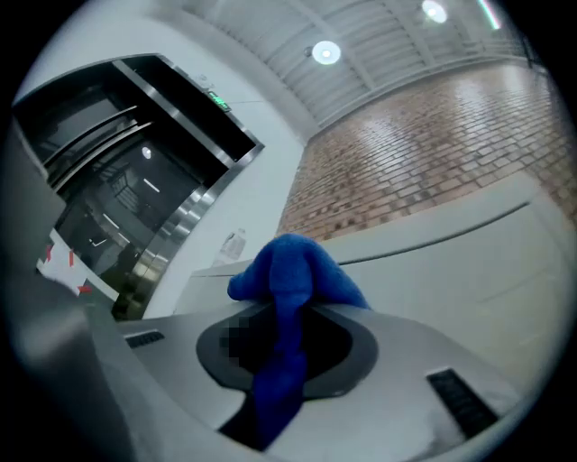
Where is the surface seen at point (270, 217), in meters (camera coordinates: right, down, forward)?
(-0.163, -0.106, 1.146)

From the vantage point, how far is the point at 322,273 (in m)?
0.09

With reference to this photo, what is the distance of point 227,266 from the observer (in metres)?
0.28

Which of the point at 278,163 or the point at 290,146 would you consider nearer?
the point at 278,163

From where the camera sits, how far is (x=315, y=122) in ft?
9.78

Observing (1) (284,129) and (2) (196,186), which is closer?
(2) (196,186)

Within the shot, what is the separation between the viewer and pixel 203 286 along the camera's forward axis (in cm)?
32.1

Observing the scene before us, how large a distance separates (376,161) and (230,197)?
105.3cm

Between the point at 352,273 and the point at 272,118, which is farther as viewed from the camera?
the point at 272,118

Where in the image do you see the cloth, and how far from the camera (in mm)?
(293, 297), 91 mm

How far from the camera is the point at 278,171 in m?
1.51

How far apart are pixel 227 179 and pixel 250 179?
0.854 feet

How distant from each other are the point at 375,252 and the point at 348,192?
825 millimetres

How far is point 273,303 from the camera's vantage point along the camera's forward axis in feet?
0.30

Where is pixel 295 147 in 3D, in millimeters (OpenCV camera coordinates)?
(110, -1487, 2248)

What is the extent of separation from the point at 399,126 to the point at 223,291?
5.302ft

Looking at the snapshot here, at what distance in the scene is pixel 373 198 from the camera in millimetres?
643

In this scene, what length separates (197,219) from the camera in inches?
26.06
